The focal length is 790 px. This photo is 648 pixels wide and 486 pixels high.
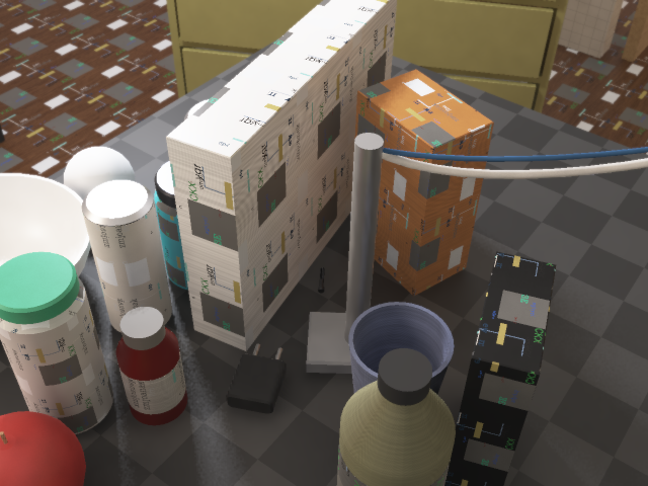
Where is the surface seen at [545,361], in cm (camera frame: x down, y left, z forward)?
(10.2, -18.9, 66.7)

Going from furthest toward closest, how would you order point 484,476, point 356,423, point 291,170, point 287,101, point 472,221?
point 472,221 > point 291,170 > point 287,101 > point 484,476 > point 356,423

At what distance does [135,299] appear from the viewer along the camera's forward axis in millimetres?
647

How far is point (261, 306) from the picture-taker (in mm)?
669

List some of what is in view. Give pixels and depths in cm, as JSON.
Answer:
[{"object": "box", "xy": [501, 371], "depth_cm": 46.2}, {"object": "bottle", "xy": [151, 368], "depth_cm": 57.3}]

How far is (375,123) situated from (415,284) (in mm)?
151

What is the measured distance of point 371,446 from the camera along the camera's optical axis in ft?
1.473

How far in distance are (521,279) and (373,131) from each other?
0.217 metres

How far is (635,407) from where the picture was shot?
0.634 meters

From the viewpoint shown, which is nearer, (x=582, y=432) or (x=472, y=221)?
(x=582, y=432)

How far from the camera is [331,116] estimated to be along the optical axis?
26.47 inches

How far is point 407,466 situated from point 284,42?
363 millimetres

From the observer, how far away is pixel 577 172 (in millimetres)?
535

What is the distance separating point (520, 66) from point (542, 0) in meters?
0.141

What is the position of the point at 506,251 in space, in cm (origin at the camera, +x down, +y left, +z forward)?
(0.8, -17.9, 76.7)

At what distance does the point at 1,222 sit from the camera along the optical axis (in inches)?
29.70

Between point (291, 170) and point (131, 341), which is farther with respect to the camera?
point (291, 170)

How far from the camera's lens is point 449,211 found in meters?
0.672
